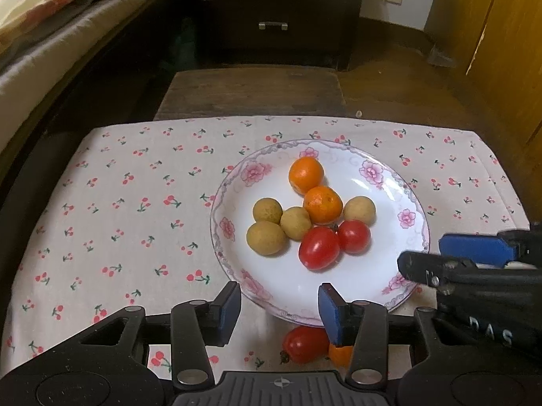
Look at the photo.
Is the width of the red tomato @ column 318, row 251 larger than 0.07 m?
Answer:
no
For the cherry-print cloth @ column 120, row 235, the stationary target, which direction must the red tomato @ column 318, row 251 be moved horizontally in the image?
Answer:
left
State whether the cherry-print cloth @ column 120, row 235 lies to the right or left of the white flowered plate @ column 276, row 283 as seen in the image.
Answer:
left
